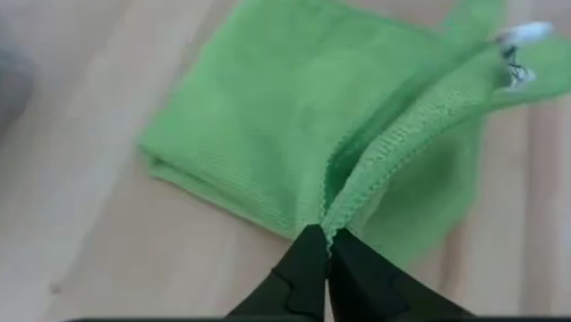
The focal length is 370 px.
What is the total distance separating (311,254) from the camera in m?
0.082

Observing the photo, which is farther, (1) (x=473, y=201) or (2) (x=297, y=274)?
(1) (x=473, y=201)

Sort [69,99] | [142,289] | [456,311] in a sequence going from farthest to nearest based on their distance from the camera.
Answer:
[69,99] → [142,289] → [456,311]

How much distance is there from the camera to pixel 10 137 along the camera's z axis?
0.208 metres

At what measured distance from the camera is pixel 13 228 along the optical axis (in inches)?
7.38

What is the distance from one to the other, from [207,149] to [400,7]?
0.620 ft

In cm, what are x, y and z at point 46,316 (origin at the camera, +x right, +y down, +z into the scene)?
(-11.4, 7.4, 17.2)

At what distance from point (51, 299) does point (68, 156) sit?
0.077 metres

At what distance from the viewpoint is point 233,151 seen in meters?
0.209

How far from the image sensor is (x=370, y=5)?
282mm

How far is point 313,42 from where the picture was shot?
247mm

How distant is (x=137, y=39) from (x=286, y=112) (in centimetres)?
11.1

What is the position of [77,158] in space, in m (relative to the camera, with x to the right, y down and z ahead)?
(-0.116, -0.001, 0.207)

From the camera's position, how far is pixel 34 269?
0.592 feet

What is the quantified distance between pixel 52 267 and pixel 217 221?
0.084 m

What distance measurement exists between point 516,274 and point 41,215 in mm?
264

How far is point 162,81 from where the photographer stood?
9.19 inches

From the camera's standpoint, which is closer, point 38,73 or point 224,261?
point 224,261

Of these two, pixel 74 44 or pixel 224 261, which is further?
pixel 74 44

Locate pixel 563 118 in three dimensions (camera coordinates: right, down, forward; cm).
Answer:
(19.8, -3.0, 25.8)

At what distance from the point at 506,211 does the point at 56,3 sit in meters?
0.319

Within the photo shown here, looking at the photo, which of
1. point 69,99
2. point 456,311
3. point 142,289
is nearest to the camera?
point 456,311

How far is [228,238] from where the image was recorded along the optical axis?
0.646ft
